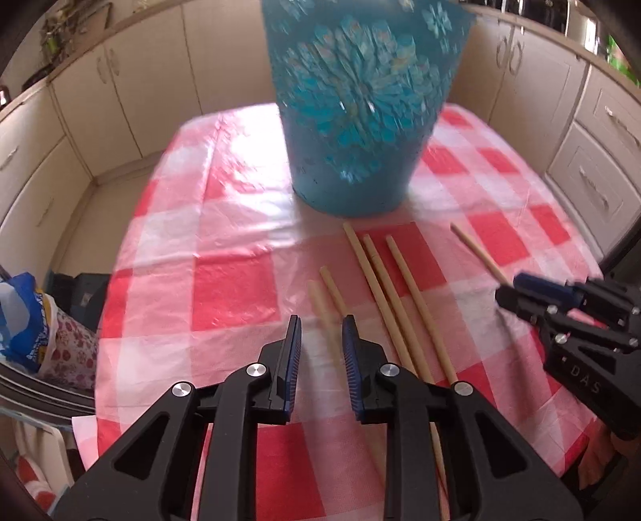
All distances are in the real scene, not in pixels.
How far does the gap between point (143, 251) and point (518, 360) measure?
28.5 cm

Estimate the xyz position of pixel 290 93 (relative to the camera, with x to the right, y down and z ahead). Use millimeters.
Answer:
(-16, -93, 114)

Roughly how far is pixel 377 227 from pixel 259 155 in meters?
0.139

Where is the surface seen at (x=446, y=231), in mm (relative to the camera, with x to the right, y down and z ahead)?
(101, -23, 176)

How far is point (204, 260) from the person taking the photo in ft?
0.513

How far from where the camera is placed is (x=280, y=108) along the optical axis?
134 millimetres

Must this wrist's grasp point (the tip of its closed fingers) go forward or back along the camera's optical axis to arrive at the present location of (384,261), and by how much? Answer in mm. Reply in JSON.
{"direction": "forward", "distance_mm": 29}

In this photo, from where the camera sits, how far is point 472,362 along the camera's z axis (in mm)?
118

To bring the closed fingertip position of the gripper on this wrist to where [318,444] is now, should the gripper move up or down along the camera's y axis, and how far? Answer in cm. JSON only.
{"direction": "down", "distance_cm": 5.5}

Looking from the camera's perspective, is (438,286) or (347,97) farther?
(438,286)

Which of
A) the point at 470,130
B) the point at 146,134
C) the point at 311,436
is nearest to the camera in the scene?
the point at 311,436

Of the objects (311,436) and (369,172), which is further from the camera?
(369,172)

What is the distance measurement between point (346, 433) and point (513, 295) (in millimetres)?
129

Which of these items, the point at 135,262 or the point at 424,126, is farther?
the point at 135,262

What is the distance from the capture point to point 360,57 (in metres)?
0.081

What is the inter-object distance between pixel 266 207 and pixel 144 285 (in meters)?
0.110

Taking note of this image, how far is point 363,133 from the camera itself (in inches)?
4.66

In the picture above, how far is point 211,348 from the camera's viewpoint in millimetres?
122

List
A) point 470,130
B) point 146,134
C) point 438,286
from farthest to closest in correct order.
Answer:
point 146,134 → point 470,130 → point 438,286

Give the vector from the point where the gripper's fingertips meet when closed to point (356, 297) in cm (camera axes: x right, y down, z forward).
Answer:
(2.3, -1.3, 1.4)

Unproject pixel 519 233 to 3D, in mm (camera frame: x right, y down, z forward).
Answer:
(190, -26, 176)

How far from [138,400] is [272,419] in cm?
10.0

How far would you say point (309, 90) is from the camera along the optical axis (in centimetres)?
10.5

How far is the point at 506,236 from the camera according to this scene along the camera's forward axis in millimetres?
175

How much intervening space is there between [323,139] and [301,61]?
0.048 meters

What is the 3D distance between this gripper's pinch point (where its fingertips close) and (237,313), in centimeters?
4.7

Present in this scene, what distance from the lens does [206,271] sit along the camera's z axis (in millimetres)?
152
